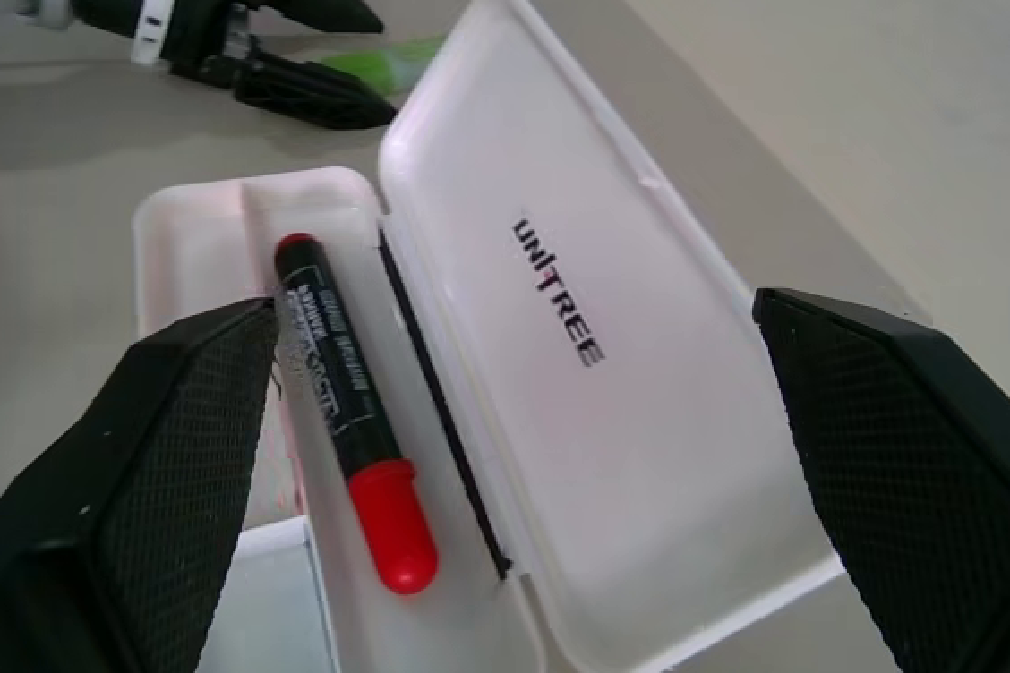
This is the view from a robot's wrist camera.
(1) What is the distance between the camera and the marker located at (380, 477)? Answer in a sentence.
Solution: Judging by eye, the marker located at (380, 477) is 0.203 m from the camera.
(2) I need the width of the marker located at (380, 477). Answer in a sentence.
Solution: A gripper closing on the marker located at (380, 477) needs an opening of about 0.017 m.
